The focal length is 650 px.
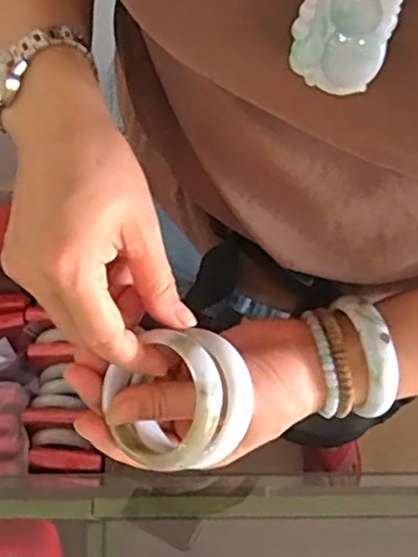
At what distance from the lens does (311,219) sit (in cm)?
34.3

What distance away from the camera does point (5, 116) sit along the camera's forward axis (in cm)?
33.0

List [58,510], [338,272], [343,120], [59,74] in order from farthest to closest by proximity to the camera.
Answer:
[58,510] → [338,272] → [59,74] → [343,120]

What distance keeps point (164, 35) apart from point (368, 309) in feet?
0.57

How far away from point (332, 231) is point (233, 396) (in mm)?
101

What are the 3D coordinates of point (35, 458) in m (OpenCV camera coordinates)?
(-0.178, 0.184, 0.650)

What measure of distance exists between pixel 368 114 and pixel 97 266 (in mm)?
132

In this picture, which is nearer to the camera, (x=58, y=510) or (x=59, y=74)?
(x=59, y=74)

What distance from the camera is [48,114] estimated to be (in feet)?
1.04

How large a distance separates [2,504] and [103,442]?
0.15m

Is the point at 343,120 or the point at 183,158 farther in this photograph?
the point at 183,158

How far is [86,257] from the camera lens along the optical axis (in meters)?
0.29

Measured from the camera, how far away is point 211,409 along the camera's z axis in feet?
1.01

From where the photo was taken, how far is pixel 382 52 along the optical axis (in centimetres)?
21.6

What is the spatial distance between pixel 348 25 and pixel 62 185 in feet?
0.48

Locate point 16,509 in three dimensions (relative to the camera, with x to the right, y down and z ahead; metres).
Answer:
(-0.130, 0.156, 0.427)

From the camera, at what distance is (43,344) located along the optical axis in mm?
694

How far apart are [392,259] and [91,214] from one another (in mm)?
158

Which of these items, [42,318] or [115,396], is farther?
[42,318]

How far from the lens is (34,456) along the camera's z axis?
2.135 ft

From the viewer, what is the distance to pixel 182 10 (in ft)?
0.79

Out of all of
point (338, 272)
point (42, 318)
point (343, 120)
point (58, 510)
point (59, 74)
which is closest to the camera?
point (343, 120)

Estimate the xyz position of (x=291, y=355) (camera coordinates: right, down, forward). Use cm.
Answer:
(4.3, 4.1, 34.3)
